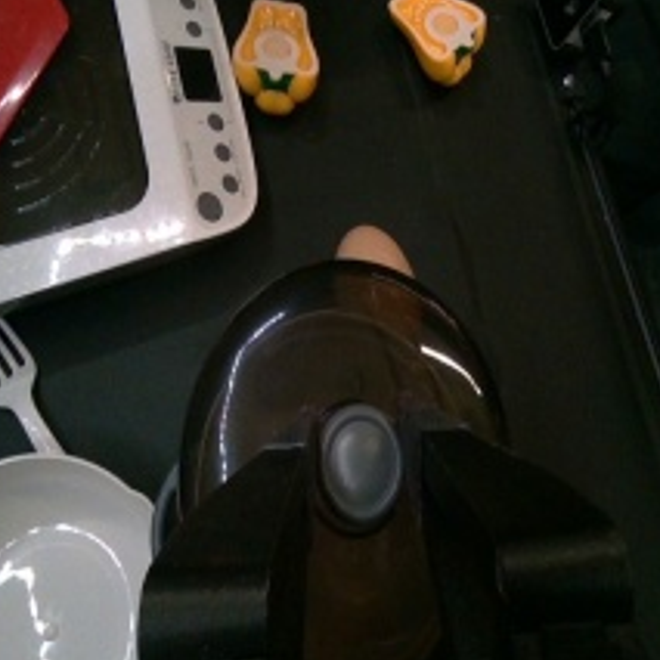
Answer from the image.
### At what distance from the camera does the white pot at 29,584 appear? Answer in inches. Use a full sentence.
The white pot at 29,584 has a depth from the camera of 8.4 in.

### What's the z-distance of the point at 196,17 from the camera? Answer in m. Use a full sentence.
The point at 196,17 lies at roughly 0.279 m from the camera.

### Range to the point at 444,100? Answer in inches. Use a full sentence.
Looking through the camera, the point at 444,100 is about 12.7 in away.

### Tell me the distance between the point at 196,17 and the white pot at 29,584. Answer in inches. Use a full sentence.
The distance of the point at 196,17 from the white pot at 29,584 is about 9.2 in.

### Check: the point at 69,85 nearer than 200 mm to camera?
no

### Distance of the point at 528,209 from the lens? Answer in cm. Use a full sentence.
Looking through the camera, the point at 528,209 is about 31.4 cm away.

